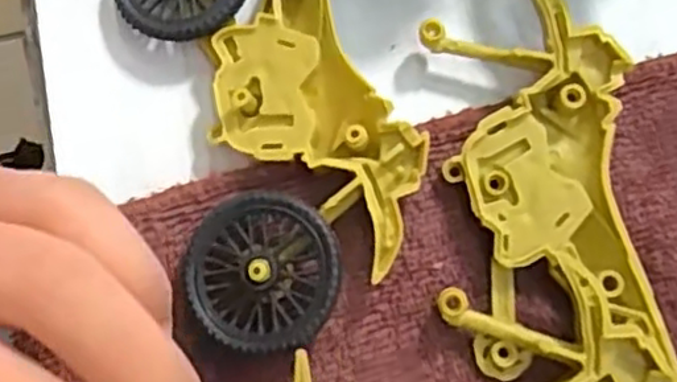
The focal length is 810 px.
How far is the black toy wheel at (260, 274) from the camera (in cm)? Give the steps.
Edge pixels: (260, 192), (260, 356)
Physical size ≈ 4.0 cm
Apparent size = 356 - 192 = 164 px
Distance = focal length × physical size / apparent size = 810 × 4.0 / 164 = 19.8 cm
